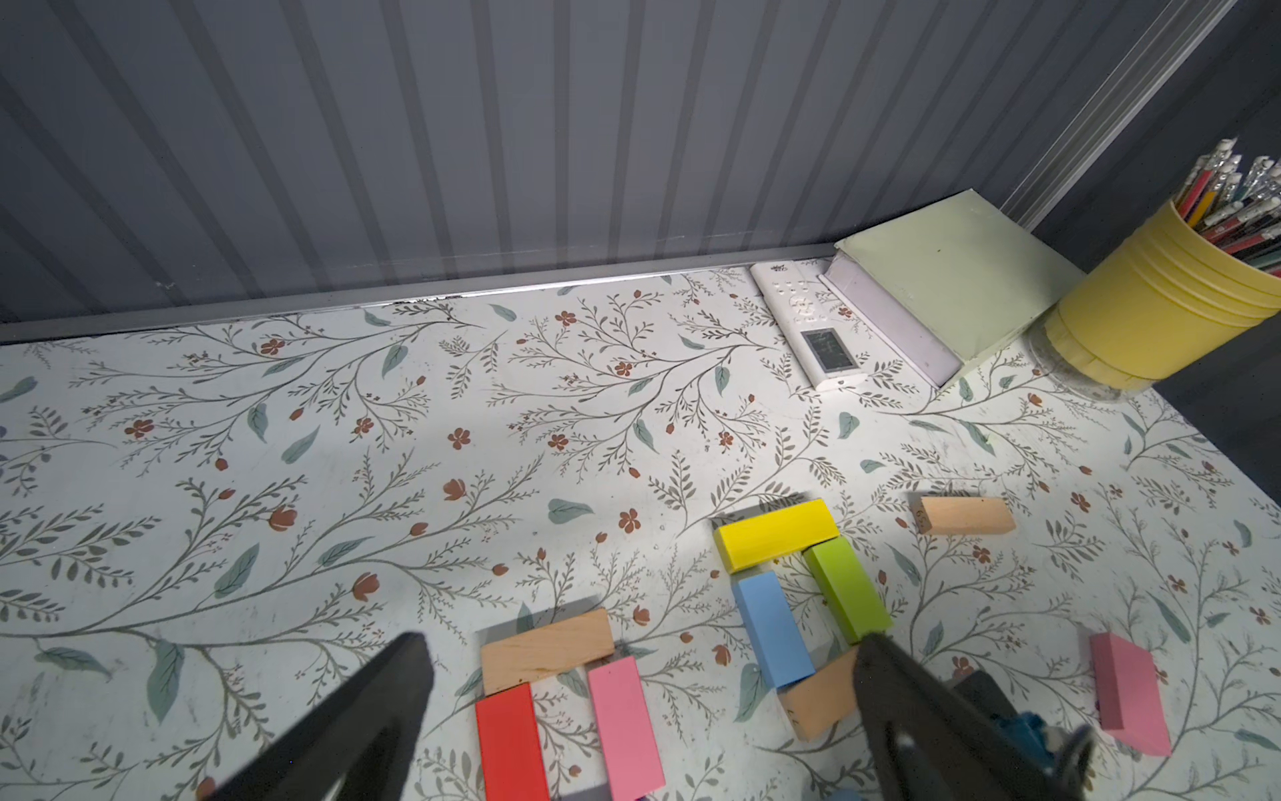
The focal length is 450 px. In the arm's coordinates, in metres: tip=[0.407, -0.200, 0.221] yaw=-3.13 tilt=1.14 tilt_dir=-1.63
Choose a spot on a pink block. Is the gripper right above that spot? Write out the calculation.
Pink block: at (624, 727)
Spot straight below the gripper: (584, 728)
Offset right in the picture ≈ 0.021 m
Offset up in the picture ≈ 0.000 m
Picture right, in the arm's axes = (cos(yaw), sin(yaw)) = (cos(-3.13), sin(-3.13)) = (-1.000, -0.012)
Picture up, in the arm's axes = (-sin(yaw), cos(yaw)) = (0.012, -1.000)
Move = offset right × picture right + offset up × picture up = 0.021 × (-1.000, -0.012) + 0.000 × (0.012, -1.000) = (-0.021, 0.000) m
Goal = tip + move = (0.407, -0.200) + (-0.021, 0.000) = (0.386, -0.200) m
Distance to move = √((-0.021)² + 0.000²) = 0.021 m
Lined up (within 0.02 m)? 0.021 ≥ 0.02, so no
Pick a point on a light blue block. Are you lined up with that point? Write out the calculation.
Light blue block: at (784, 660)
Spot straight below the gripper: (584, 728)
Offset right in the picture ≈ 0.120 m
Offset up in the picture ≈ 0.032 m
Picture right, in the arm's axes = (cos(yaw), sin(yaw)) = (cos(-3.13), sin(-3.13)) = (-1.000, -0.012)
Picture up, in the arm's axes = (-sin(yaw), cos(yaw)) = (0.012, -1.000)
Move = offset right × picture right + offset up × picture up = 0.120 × (-1.000, -0.012) + 0.032 × (0.012, -1.000) = (-0.120, -0.033) m
Goal = tip + move = (0.407, -0.200) + (-0.120, -0.033) = (0.287, -0.233) m
Distance to move = √((-0.120)² + (-0.033)²) = 0.124 m
Lined up (within 0.02 m)? 0.124 ≥ 0.02, so no
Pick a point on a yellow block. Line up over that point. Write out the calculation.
Yellow block: at (771, 535)
Spot straight below the gripper: (584, 728)
Offset right in the picture ≈ 0.125 m
Offset up in the picture ≈ 0.106 m
Picture right, in the arm's axes = (cos(yaw), sin(yaw)) = (cos(-3.13), sin(-3.13)) = (-1.000, -0.012)
Picture up, in the arm's axes = (-sin(yaw), cos(yaw)) = (0.012, -1.000)
Move = offset right × picture right + offset up × picture up = 0.125 × (-1.000, -0.012) + 0.106 × (0.012, -1.000) = (-0.124, -0.107) m
Goal = tip + move = (0.407, -0.200) + (-0.124, -0.107) = (0.283, -0.307) m
Distance to move = √((-0.124)² + (-0.107)²) = 0.164 m
Lined up to begin with (within 0.02 m)? 0.164 ≥ 0.02, so no
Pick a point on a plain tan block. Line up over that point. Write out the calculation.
Plain tan block: at (544, 652)
Spot straight below the gripper: (584, 728)
Offset right in the picture ≈ -0.027 m
Offset up in the picture ≈ 0.032 m
Picture right, in the arm's axes = (cos(yaw), sin(yaw)) = (cos(-3.13), sin(-3.13)) = (-1.000, -0.012)
Picture up, in the arm's axes = (-sin(yaw), cos(yaw)) = (0.012, -1.000)
Move = offset right × picture right + offset up × picture up = -0.027 × (-1.000, -0.012) + 0.032 × (0.012, -1.000) = (0.027, -0.032) m
Goal = tip + move = (0.407, -0.200) + (0.027, -0.032) = (0.434, -0.232) m
Distance to move = √(0.027² + (-0.032)²) = 0.042 m
Lined up to begin with (within 0.02 m)? 0.042 ≥ 0.02, so no
